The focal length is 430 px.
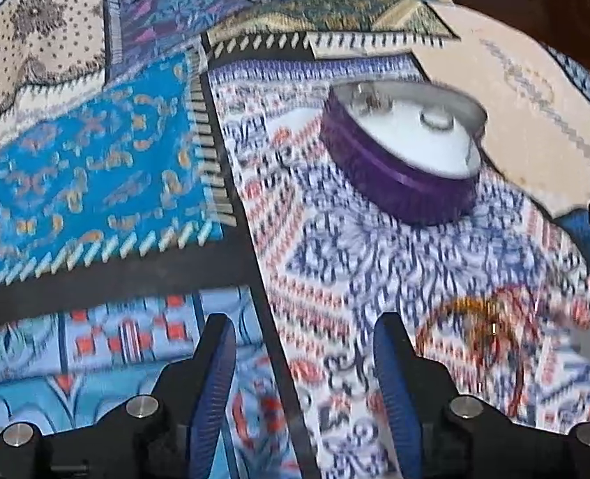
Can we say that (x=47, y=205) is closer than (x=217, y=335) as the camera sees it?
No

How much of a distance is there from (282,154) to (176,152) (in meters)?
0.070

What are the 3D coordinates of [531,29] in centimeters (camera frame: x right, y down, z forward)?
(111.9, -98.5, 163.1)

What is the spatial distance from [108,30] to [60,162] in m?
0.357

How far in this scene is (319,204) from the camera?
0.226m

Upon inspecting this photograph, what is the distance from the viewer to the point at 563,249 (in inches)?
7.90

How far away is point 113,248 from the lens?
20.9 cm

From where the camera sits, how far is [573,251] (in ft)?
0.651

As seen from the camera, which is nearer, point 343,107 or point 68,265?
point 68,265

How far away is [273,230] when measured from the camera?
0.752ft

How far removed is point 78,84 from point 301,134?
0.352 meters

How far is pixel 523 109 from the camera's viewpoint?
304 mm

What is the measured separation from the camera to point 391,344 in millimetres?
104

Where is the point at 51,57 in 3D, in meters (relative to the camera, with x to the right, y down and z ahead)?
(-0.320, -0.233, 0.458)

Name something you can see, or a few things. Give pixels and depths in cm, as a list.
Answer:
- purple heart-shaped jewelry box [403,153]: 21.8 cm
- bed [82,160]: 26.1 cm

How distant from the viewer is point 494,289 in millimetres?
195

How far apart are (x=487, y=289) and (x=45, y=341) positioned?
0.213 meters

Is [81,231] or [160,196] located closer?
[81,231]
